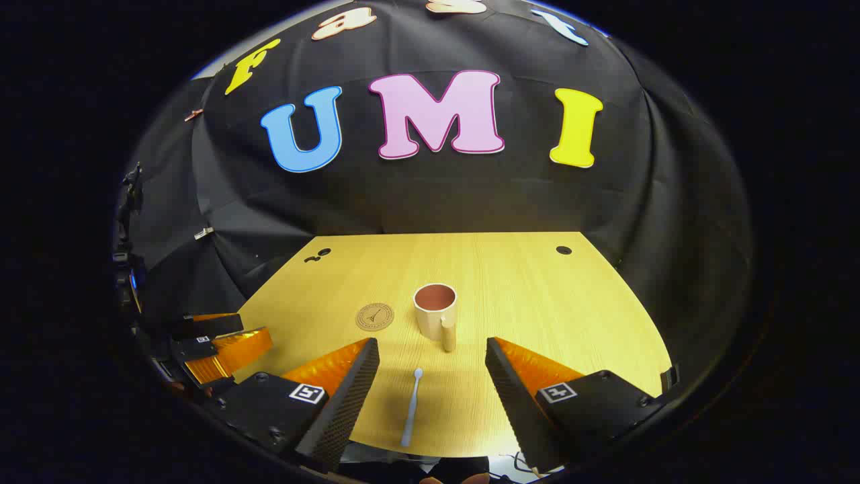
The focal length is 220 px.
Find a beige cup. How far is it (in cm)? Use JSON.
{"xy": [434, 298], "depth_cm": 38.4}
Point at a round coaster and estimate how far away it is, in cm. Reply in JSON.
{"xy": [374, 318], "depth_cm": 43.3}
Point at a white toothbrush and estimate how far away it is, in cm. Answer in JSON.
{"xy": [419, 372], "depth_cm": 30.1}
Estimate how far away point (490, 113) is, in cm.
45.6
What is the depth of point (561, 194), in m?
0.60
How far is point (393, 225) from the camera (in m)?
0.78
